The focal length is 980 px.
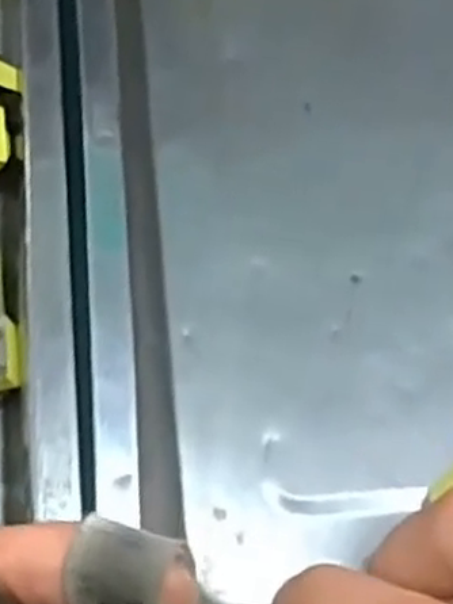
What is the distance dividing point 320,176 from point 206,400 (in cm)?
8.1

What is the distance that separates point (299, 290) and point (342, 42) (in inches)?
3.75

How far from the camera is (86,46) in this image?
0.295m

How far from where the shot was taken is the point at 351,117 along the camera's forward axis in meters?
0.316

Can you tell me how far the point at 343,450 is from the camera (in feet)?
0.900

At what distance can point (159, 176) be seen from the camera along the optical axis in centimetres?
30.0

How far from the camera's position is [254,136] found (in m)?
0.311

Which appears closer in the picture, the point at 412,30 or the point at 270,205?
the point at 270,205

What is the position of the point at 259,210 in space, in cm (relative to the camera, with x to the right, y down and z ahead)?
(1.0, -2.8, 30.0)

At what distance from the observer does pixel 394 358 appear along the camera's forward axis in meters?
0.287

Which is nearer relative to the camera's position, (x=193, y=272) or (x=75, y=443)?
(x=75, y=443)

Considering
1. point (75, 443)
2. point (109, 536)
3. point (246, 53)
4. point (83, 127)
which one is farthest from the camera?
point (246, 53)

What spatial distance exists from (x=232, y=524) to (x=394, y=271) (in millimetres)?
89

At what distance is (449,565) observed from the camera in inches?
7.19

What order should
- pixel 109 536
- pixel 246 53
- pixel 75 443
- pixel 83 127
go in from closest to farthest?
1. pixel 109 536
2. pixel 75 443
3. pixel 83 127
4. pixel 246 53

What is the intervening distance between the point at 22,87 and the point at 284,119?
85 mm

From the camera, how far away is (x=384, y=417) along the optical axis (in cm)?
27.9

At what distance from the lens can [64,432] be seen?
10.07 inches

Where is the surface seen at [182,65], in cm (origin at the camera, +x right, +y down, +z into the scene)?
(-1.5, -7.9, 31.9)

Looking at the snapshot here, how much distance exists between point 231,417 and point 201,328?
0.027 m

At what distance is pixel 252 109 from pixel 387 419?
10.9cm

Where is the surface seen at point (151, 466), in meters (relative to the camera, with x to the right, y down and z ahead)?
(-0.019, 0.042, 0.255)
